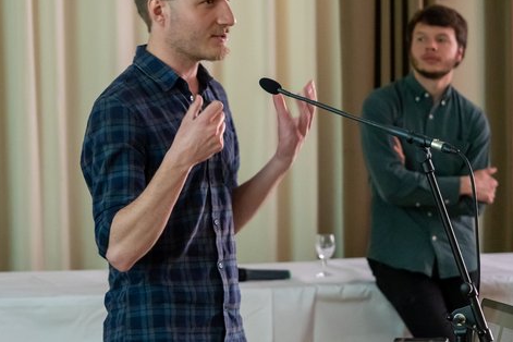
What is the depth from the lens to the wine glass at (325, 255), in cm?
669.1
